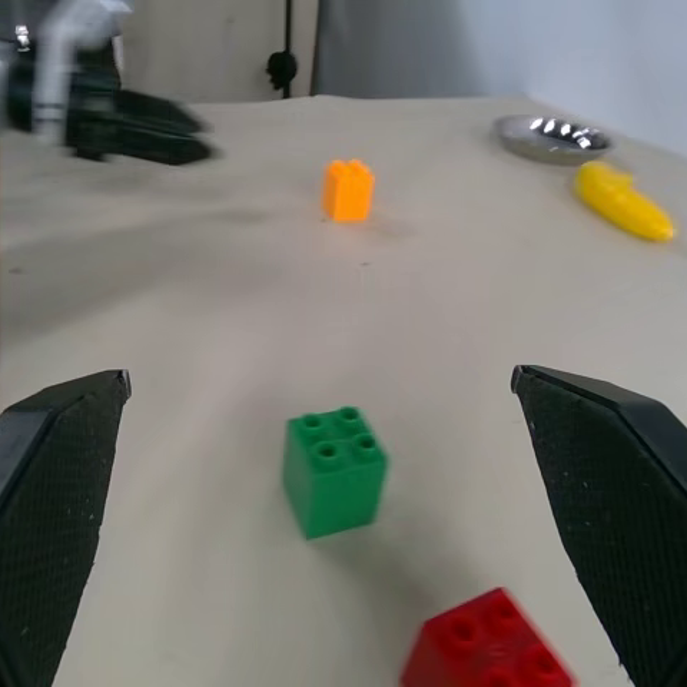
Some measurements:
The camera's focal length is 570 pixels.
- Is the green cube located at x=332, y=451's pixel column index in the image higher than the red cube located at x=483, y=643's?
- No
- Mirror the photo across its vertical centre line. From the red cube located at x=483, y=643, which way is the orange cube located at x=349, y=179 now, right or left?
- Right
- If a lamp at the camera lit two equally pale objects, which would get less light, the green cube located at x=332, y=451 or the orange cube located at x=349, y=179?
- The orange cube
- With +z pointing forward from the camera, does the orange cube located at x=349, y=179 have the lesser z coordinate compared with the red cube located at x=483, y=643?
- No
